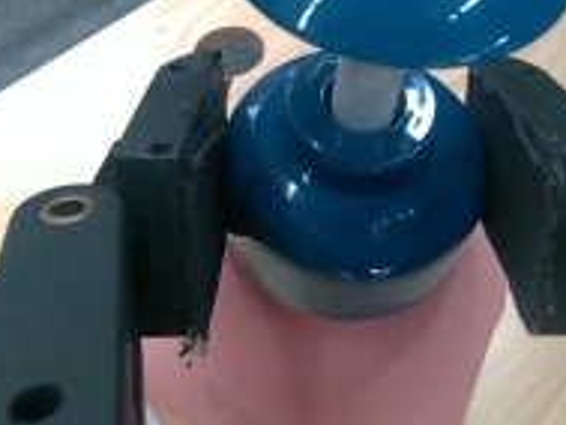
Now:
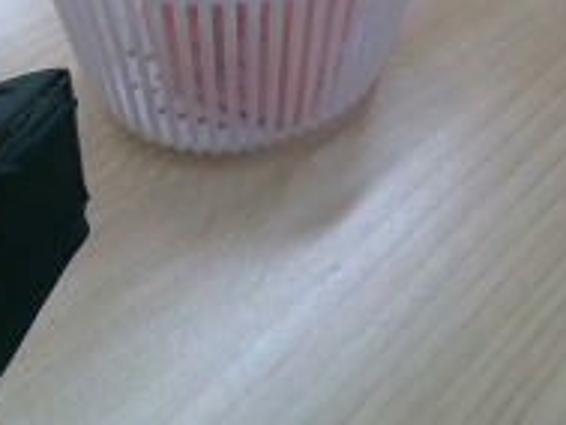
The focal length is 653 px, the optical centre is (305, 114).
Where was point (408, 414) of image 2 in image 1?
out of view
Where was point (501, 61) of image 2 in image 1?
[520, 377]
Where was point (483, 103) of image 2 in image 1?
out of view
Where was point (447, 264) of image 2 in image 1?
out of view
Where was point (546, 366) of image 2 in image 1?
out of view
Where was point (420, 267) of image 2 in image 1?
out of view
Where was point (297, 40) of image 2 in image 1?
out of view
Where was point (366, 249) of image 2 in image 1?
out of view
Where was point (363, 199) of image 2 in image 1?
out of view
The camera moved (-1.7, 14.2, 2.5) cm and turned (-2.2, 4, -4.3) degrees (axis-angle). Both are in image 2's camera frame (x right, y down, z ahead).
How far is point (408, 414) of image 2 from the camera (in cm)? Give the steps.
Match in image 1: out of view, so can't triangulate
Depth by eye ≈ 19.8 cm
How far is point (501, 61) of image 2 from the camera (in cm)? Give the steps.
Match in image 1: (520, 377)
Lens distortion: small
Without the rotation = (520, 377) rotated by (2.2, -4, 4.3) degrees = (449, 357)
Parallax in y = 357 - 61 = 296 px
Pixels from centre = 357 - 114 = 243 px
Depth = (focal length · move down - pixels from centre · move ahead) / parallax = (653 · 14.2 - 243 · 2.5) / 296 = (9272.6 - 607.5) / 296 = 8665.1 / 296 = 29.3 cm
